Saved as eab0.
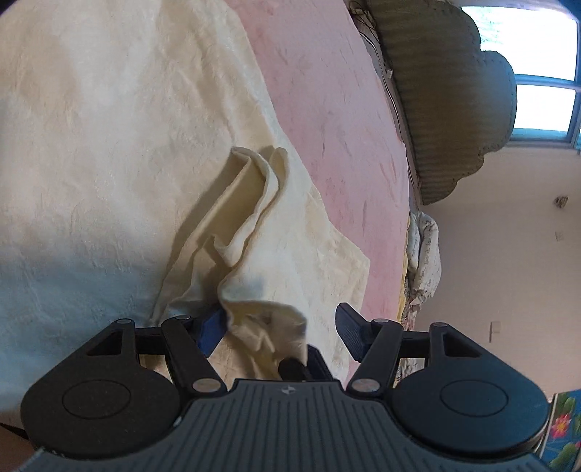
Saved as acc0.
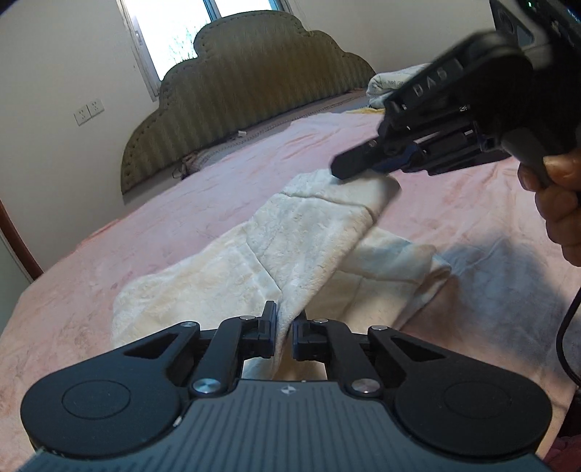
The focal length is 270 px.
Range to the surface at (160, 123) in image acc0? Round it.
Estimated at 129 cm.
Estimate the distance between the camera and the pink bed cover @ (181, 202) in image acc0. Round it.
The pink bed cover @ (181, 202) in image acc0 sits about 56 cm away.
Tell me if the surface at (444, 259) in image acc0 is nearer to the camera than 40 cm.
yes
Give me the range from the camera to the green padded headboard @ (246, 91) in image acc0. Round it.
147 cm.
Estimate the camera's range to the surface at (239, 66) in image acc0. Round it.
Around 139 cm.
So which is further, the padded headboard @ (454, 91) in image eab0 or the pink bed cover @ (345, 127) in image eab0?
The padded headboard is more distant.
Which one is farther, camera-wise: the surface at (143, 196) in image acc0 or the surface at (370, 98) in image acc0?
That would be the surface at (143, 196) in image acc0.
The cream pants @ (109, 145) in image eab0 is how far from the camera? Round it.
9 cm, roughly.
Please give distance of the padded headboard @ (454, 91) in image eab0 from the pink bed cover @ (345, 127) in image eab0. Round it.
Around 140 cm.
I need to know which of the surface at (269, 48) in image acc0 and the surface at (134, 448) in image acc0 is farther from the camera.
The surface at (269, 48) in image acc0 is the more distant one.
